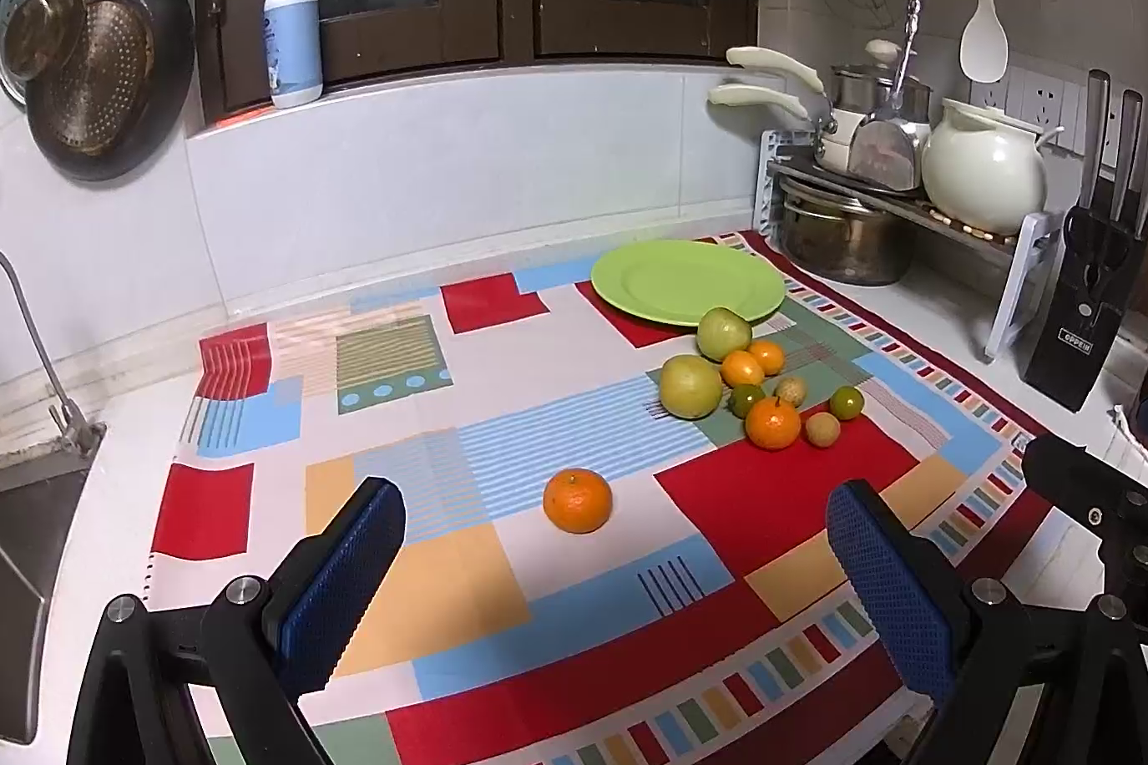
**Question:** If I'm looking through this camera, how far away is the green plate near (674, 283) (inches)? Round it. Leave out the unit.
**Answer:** 24

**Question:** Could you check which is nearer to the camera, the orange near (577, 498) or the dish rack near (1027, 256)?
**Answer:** orange

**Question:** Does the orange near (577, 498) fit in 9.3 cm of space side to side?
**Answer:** Yes.

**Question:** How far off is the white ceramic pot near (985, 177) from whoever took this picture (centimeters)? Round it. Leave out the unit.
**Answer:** 40

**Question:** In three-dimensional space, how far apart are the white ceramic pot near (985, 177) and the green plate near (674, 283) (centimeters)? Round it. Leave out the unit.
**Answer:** 38

